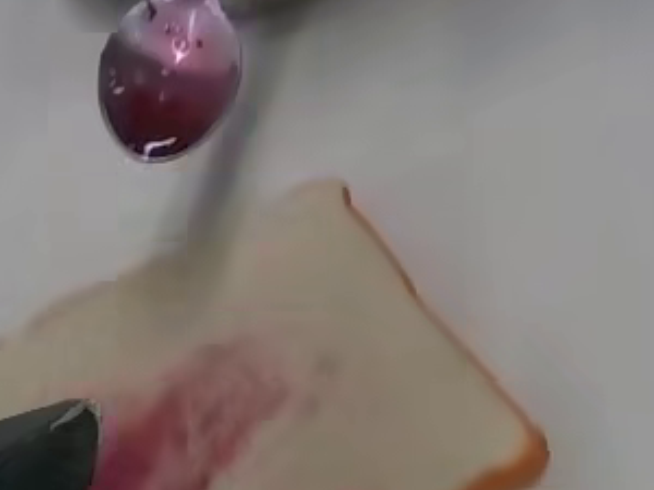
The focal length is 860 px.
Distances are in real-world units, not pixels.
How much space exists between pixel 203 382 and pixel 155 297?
35mm

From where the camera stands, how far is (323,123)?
11.38 inches

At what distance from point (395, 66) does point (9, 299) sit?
0.15 m

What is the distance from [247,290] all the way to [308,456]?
0.06 metres

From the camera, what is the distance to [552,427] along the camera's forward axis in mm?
203

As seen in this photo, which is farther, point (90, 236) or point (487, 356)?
point (90, 236)

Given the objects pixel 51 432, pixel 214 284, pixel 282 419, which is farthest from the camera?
pixel 214 284

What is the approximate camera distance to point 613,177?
25.8 centimetres

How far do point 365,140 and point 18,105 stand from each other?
12.7cm

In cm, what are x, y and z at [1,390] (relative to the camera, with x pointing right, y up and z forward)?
(-8.4, -3.8, 21.8)

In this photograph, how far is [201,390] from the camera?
0.21m

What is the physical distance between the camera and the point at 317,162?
27.6 cm

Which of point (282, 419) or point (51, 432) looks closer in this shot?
point (51, 432)

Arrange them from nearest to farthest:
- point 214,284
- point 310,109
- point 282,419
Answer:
point 282,419, point 214,284, point 310,109

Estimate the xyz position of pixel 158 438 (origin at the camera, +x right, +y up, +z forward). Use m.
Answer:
(-0.040, -0.046, 0.201)

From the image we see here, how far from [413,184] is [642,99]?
8.0cm

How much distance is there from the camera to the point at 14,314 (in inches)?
9.68

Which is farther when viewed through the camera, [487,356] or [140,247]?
[140,247]

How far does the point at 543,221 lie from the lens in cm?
24.8

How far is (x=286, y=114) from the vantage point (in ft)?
0.96

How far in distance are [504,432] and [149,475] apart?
8.2cm

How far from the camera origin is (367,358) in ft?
0.70

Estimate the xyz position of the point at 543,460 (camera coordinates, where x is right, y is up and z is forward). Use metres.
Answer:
(0.049, -0.049, 0.191)
